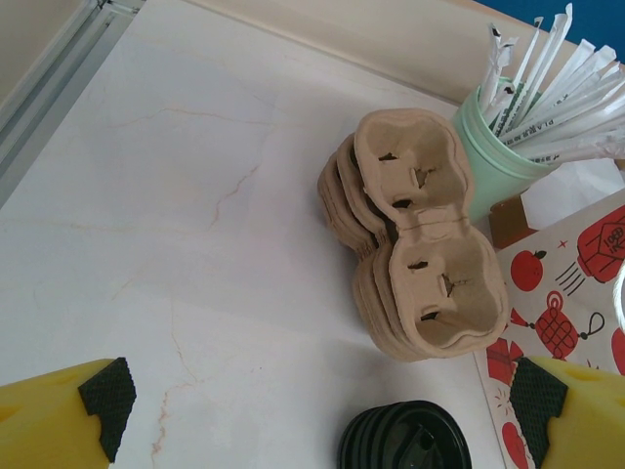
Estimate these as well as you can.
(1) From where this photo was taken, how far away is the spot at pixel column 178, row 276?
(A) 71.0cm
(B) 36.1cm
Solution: (B)
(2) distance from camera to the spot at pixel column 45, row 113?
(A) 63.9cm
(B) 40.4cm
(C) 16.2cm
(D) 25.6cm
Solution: (B)
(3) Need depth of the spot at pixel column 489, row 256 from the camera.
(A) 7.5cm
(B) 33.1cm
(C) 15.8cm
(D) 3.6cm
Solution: (B)
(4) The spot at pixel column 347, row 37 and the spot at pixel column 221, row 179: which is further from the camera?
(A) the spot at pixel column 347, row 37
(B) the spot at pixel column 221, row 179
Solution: (A)
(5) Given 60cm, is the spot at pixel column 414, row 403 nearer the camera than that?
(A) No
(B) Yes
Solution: (B)
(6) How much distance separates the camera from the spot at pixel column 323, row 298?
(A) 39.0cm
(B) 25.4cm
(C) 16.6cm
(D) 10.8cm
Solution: (A)
